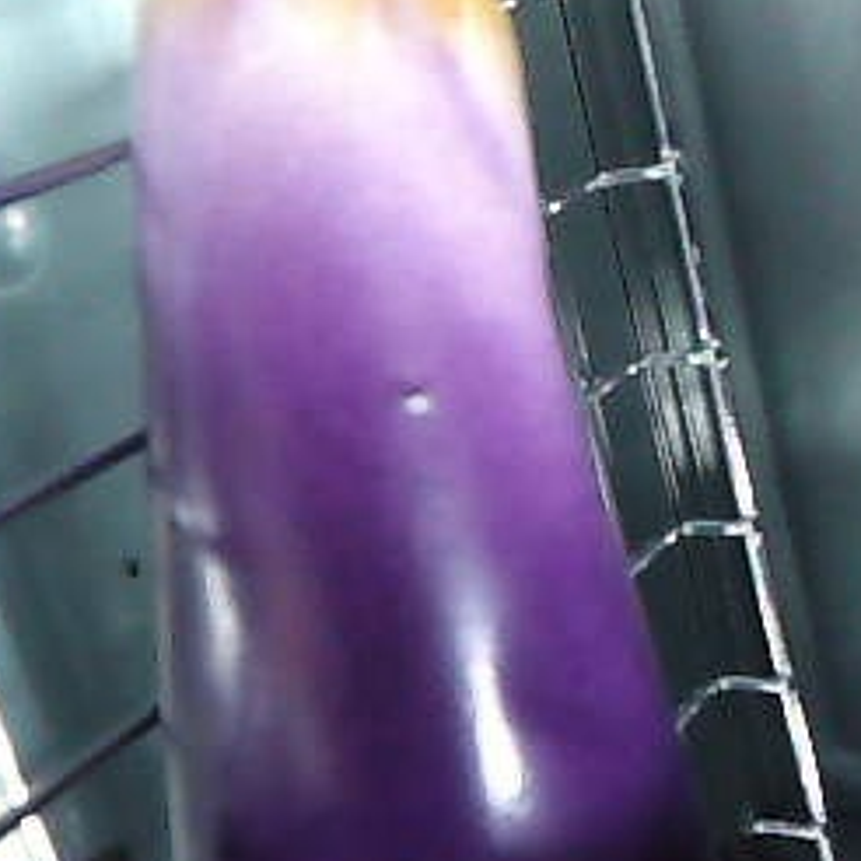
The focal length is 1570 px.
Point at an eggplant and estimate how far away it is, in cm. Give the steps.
Pixel: (400, 666)
Opposite edges: (165, 612), (611, 520)
Apparent span = sqrt((611 - 165)**2 + (612 - 520)**2) = 455 px
Actual span ~ 3.3 cm
Depth = focal length * actual span / apparent span = 1570 * 3.3 / 455 = 11.4 cm
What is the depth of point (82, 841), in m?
0.21
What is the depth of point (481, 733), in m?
0.11
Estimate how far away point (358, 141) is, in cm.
10.5
